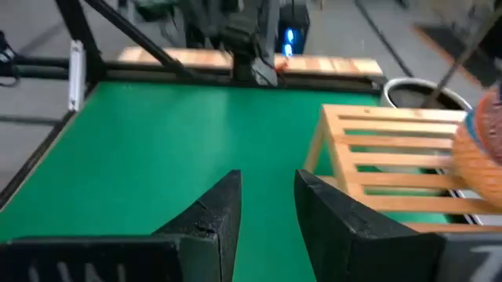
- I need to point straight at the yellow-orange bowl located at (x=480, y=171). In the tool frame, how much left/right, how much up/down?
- 18.0 cm to the right / 4.1 cm down
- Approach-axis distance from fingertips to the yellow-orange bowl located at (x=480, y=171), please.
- roughly 9.3 cm
